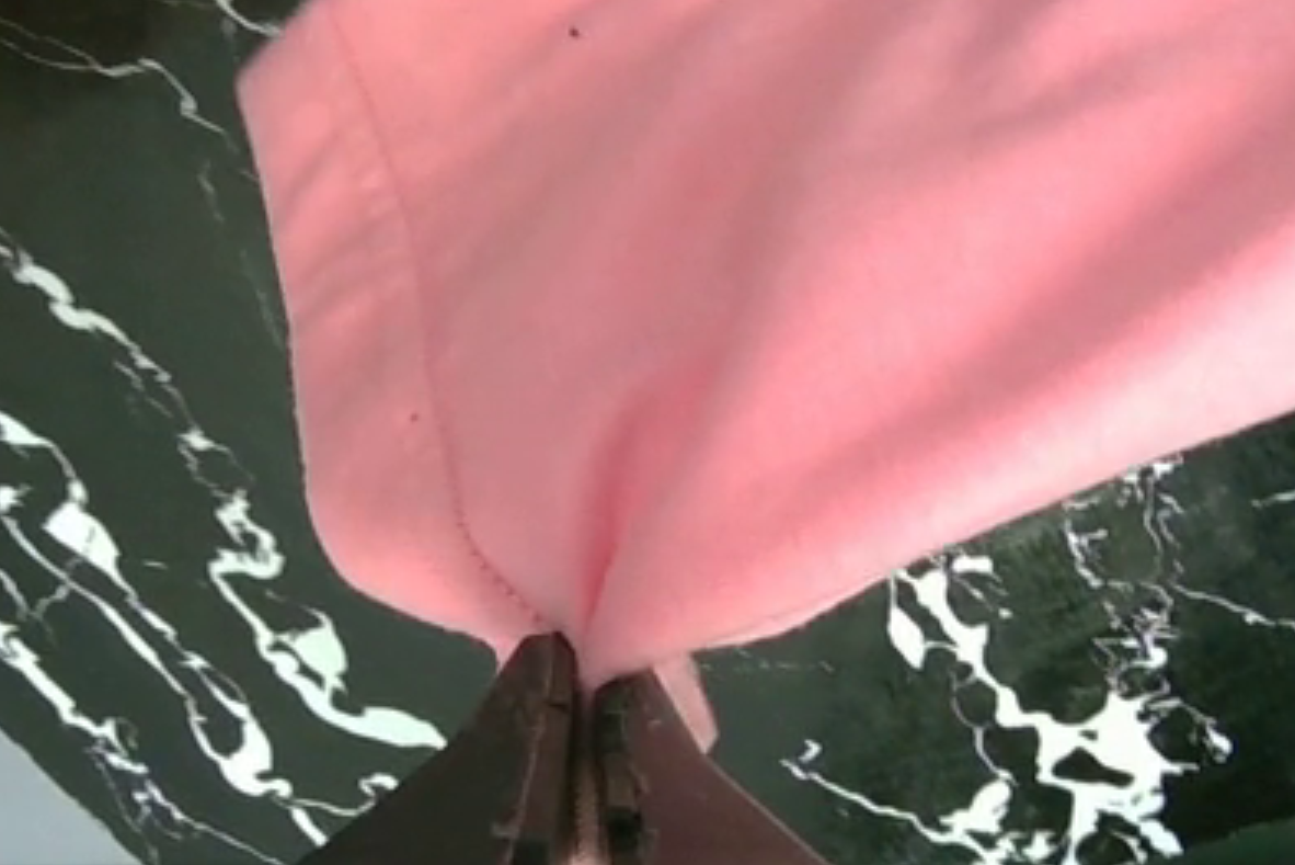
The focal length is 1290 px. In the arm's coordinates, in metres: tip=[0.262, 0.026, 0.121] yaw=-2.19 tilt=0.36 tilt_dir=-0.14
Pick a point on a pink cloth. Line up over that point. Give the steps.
Pink cloth: at (889, 120)
Where the gripper would land: (700, 301)
Offset right in the picture ≈ 0.029 m
Offset up in the picture ≈ 0.046 m
Picture right, in the arm's axes = (cos(yaw), sin(yaw)) = (cos(-2.19), sin(-2.19)) = (-0.580, -0.814)
Picture up, in the arm's axes = (-sin(yaw), cos(yaw)) = (0.814, -0.580)
Move = offset right * picture right + offset up * picture up = 0.029 * (-0.580, -0.814) + 0.046 * (0.814, -0.580) = (0.021, -0.050) m
Goal = tip + move = (0.262, 0.026) + (0.021, -0.050) = (0.283, -0.024) m
Distance to move = sqrt(0.021^2 + (-0.050)^2) = 0.054 m
Lined up before moving (within 0.02 m)? 0.054 >= 0.02, so no
